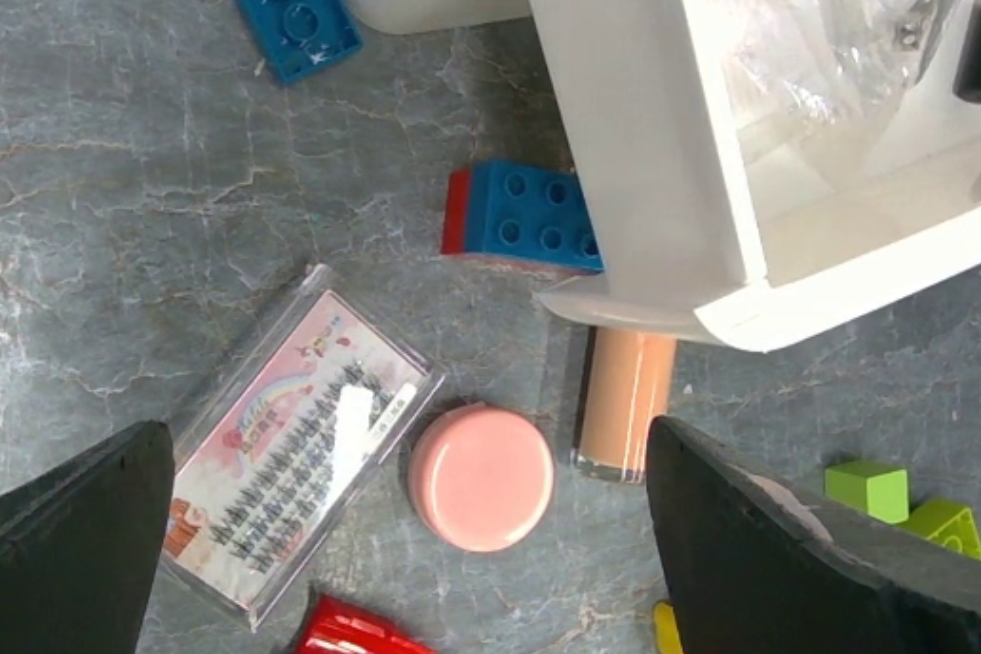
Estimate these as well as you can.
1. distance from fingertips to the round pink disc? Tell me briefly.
Approximately 16.3 centimetres.
